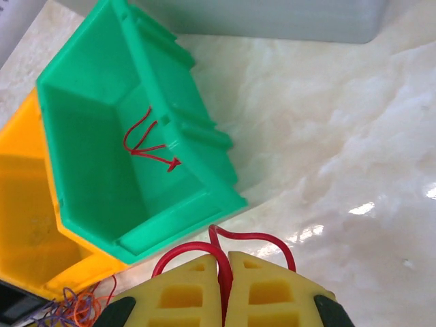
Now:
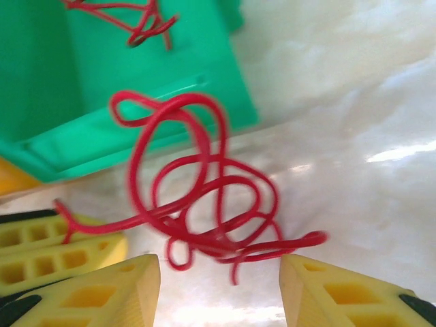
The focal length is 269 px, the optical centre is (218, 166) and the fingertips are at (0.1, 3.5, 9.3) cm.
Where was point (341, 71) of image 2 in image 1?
[294, 167]
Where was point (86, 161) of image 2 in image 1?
[152, 246]
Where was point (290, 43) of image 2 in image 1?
[261, 155]
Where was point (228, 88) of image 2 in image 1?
[222, 192]
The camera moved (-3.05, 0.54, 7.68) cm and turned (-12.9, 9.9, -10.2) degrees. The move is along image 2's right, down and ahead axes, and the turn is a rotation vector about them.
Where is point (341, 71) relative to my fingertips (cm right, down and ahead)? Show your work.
Match in image 1: (294, 167)
Lens distortion: small
With the camera's turn undone = (294, 167) rotated by (12.9, -9.9, 10.2) degrees = (251, 116)
Parallax in x = 251 − 341 = -90 px
Pixels from centre = 251 − 218 = 33 px
Depth = (focal length × move right − pixels from centre × move ahead) ÷ parallax = (269 × (-3.05) − 33 × 7.68) ÷ (-90) = (-820.45 − 253.44) ÷ (-90) = -1073.89 ÷ (-90) = 11.9 cm
Right of the camera = (x − centre x) × depth ÷ focal length = (341 − 218) × 11.9 ÷ 269 = 5.4 cm
Down from the camera = (y − centre y) × depth ÷ focal length = (71 − 166) × 11.9 ÷ 269 = -4.2 cm
From the fingertips = (right, down, depth) − fingertips = (5.4, -4.2, 11.9) − (0.1, 3.5, 9.3) = (5.3, -7.7, 2.6) cm
If I closed now, would that point be between the fingertips? no
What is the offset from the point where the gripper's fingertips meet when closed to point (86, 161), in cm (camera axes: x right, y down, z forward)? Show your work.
Match in image 1: (152, 246)
Lens distortion: small
With the camera's turn undone = (152, 246) rotated by (12.9, -9.9, 10.2) degrees = (95, 169)
Parallax in x = 95 − 86 = 9 px, too small to triangulate
Depth by eye ≈ 12.8 cm
Right of the camera = (x − centre x) × depth ÷ focal length = (86 − 218) × 12.8 ÷ 269 = -6.3 cm
Down from the camera = (y − centre y) × depth ÷ focal length = (161 − 166) × 12.8 ÷ 269 = -0.2 cm
From the fingertips = (right, down, depth) − fingertips = (-6.3, -0.2, 12.8) − (0.1, 3.5, 9.3) = (-6.4, -3.7, 3.5) cm
If I closed now, would that point be between the fingertips? no
